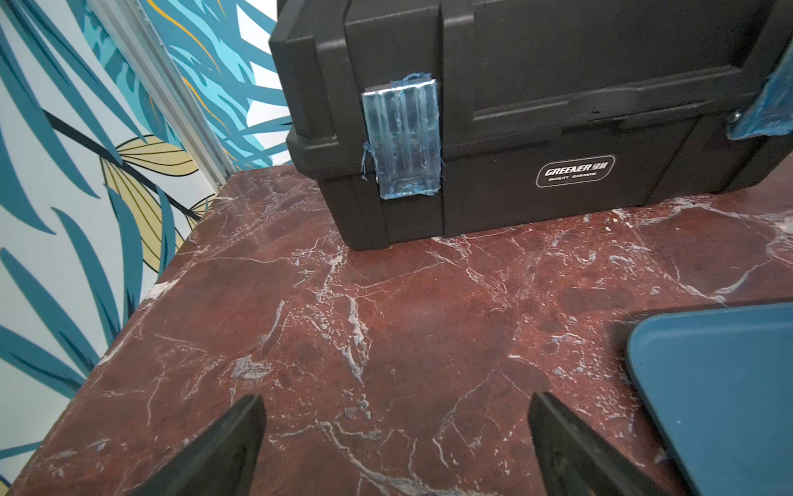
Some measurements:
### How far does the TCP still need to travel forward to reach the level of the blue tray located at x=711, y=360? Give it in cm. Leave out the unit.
5.6

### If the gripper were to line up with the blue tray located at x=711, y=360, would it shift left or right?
right

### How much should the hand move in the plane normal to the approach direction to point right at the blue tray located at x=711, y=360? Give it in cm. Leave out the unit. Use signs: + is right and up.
18.9, -4.4

